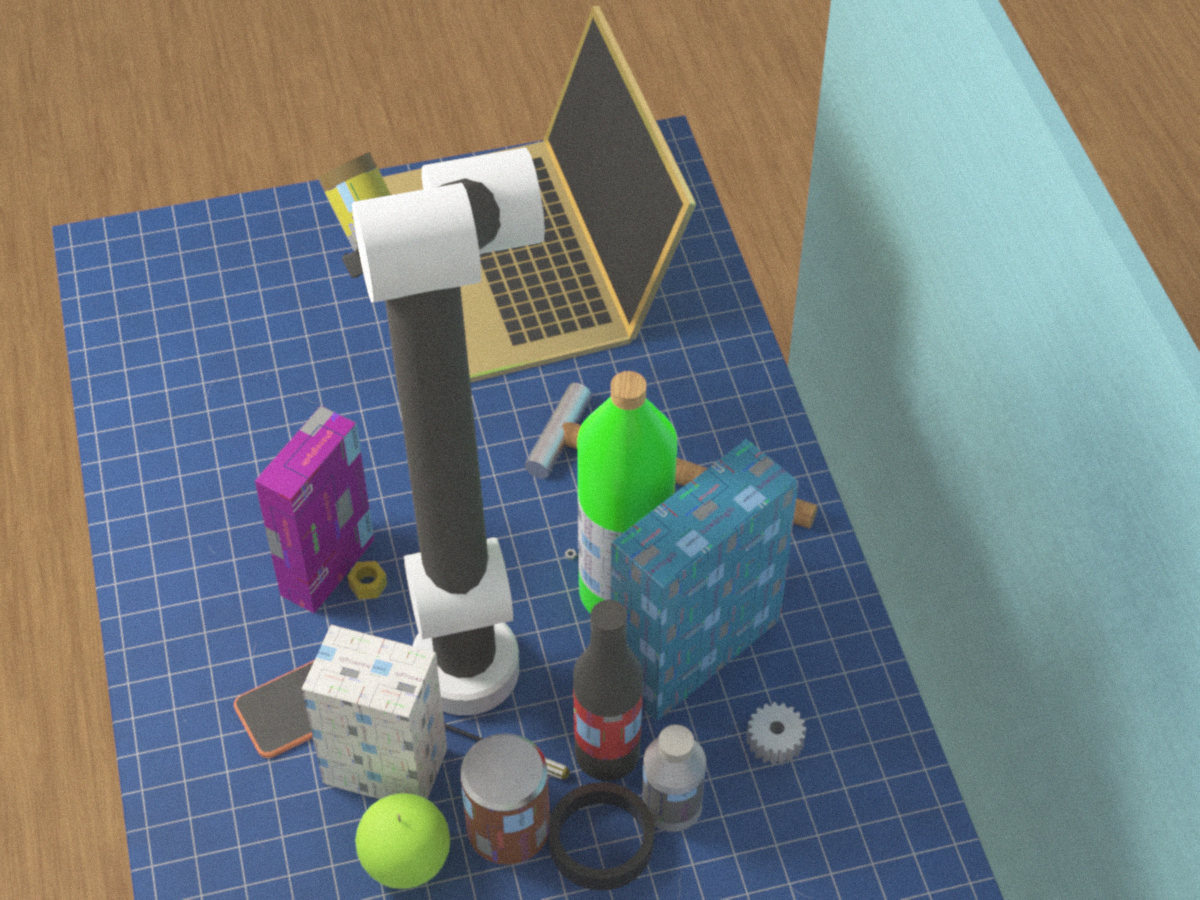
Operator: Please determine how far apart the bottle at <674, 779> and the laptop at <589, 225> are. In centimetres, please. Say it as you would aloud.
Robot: seventy-two centimetres
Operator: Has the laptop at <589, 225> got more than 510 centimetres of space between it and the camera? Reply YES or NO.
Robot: NO
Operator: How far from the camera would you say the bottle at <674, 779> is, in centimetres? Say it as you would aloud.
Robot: one hundred seventy-three centimetres
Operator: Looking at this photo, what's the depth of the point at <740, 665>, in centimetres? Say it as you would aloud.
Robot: one hundred ninety-one centimetres
